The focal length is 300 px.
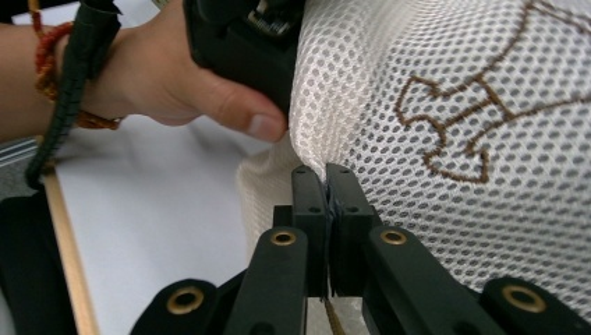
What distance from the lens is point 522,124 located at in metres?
0.099

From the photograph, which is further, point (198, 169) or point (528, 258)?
point (198, 169)

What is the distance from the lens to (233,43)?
0.118 meters

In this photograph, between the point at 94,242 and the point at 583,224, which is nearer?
the point at 583,224

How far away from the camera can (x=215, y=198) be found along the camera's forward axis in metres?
0.227

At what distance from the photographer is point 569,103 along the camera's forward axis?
95mm

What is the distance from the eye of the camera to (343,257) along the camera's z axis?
80mm

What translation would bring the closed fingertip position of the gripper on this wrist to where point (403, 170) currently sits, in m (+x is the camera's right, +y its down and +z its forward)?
(0.035, -0.007, 0.009)

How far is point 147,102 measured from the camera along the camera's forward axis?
16.2 centimetres

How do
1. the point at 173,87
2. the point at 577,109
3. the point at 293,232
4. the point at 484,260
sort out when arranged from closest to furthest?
the point at 293,232 → the point at 577,109 → the point at 484,260 → the point at 173,87

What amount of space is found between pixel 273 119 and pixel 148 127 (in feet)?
0.631

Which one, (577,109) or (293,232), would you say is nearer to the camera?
(293,232)

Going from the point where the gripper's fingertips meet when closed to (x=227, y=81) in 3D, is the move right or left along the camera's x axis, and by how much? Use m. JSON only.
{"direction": "left", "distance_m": 0.038}

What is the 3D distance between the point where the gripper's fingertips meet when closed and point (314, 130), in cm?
2.5

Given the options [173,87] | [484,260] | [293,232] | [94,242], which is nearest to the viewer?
[293,232]

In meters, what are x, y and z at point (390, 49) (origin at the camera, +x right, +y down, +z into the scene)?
(0.043, -0.053, 0.135)

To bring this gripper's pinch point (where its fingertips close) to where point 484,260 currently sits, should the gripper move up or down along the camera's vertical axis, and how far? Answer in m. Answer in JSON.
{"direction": "down", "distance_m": 0.027}

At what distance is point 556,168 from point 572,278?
4.3cm

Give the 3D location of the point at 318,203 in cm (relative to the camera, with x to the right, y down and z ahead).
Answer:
(0.7, 1.0, 8.5)

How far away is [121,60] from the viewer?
0.161 m

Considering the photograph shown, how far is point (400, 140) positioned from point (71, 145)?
263mm

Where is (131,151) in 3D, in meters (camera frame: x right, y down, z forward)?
(-0.135, -0.014, 0.251)

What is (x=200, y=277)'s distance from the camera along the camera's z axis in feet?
0.632

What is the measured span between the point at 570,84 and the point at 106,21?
0.200 meters

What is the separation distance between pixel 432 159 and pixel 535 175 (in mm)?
32

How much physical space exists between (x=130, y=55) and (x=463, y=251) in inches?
7.14

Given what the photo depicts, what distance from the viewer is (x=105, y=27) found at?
15.7cm
